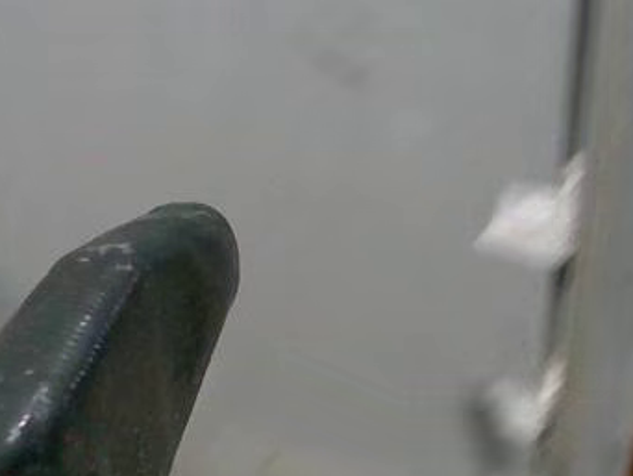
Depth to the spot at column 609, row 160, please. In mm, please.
approximately 265 millimetres

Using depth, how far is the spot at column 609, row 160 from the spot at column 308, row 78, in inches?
approximately 5.0 inches

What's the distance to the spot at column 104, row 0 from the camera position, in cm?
approximately 34.5 centimetres

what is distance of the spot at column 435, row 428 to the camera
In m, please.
approximately 0.445 metres

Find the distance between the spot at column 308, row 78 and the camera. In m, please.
approximately 0.313 metres

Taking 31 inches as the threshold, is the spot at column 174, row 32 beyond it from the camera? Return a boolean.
false

